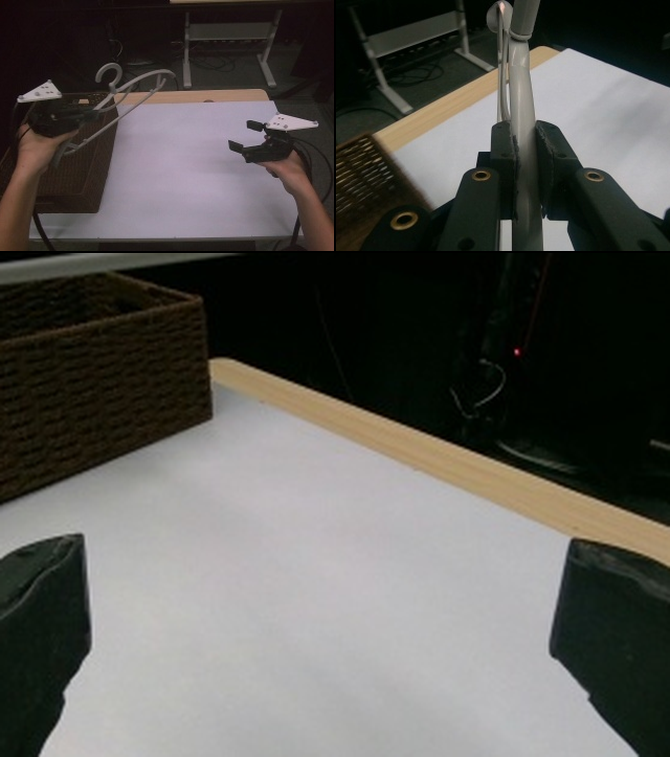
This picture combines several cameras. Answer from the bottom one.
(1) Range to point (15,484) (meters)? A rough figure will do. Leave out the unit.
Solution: 0.40
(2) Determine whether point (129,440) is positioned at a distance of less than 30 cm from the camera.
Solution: No
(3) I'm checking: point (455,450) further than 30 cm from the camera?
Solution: Yes
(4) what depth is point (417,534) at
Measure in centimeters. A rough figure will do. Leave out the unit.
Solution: 40
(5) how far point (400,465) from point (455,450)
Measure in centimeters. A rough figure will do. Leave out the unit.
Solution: 9
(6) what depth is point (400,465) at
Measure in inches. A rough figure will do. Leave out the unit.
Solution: 19
